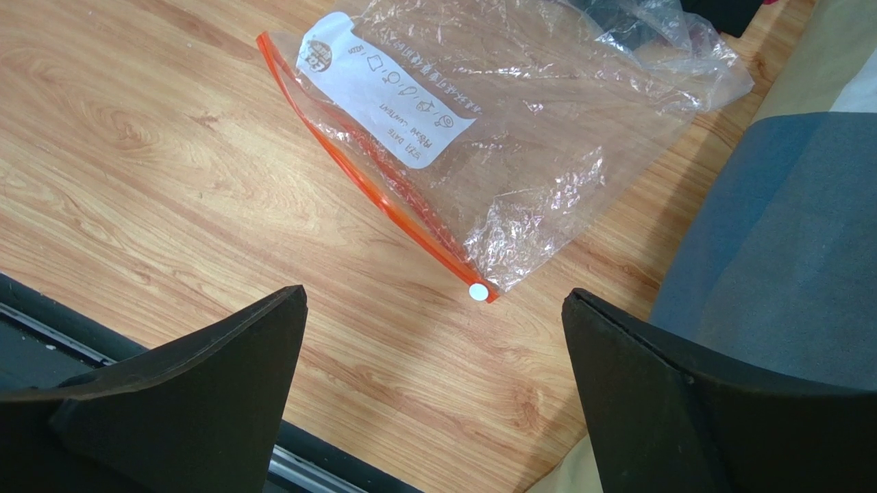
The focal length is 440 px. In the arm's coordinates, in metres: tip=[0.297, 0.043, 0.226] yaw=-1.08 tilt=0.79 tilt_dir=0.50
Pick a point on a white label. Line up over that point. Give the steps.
White label: pixel (351, 70)
Where the gripper would land: (437, 242)
Gap right in the picture ≈ -0.057 m
Gap up in the picture ≈ 0.124 m
Picture right, in the arm's axes = (cos(yaw), sin(yaw)) = (cos(-1.08), sin(-1.08)) = (0.471, -0.882)
Picture up, in the arm's axes = (-sin(yaw), cos(yaw)) = (0.882, 0.471)
Move = gap right × picture right + gap up × picture up = -0.057 × (0.471, -0.882) + 0.124 × (0.882, 0.471) = (0.083, 0.109) m
New position = tip + move = (0.297, 0.043) + (0.083, 0.109) = (0.380, 0.152) m
Length of the move = √(0.083² + 0.109²) = 0.137 m
Lined up before the move (within 0.02 m)? 0.137 ≥ 0.02, so no
